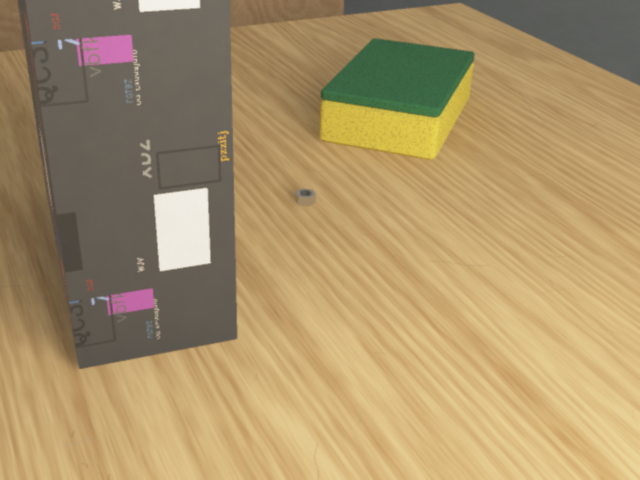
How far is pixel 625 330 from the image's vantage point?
352 mm

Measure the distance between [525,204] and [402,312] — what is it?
12.4 cm

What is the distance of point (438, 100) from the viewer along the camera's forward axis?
480 millimetres

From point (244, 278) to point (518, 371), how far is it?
0.125m

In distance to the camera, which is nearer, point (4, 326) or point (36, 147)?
point (4, 326)

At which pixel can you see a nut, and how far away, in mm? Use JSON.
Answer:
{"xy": [305, 197], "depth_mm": 433}

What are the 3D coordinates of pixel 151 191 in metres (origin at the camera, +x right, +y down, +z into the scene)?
(-0.058, -0.017, 0.292)

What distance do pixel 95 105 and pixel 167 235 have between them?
0.055 metres

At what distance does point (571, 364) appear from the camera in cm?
33.1

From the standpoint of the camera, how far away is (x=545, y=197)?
452 mm

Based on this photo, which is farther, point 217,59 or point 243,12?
point 243,12

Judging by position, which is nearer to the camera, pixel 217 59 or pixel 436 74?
pixel 217 59

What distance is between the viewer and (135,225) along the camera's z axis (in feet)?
0.974

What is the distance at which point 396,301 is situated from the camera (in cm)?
36.5

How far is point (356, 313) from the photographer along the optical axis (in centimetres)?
35.6

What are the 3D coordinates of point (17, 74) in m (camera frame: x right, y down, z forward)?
(-0.208, -0.114, 0.586)

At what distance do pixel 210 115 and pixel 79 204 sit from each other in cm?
5.3

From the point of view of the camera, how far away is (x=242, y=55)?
635mm
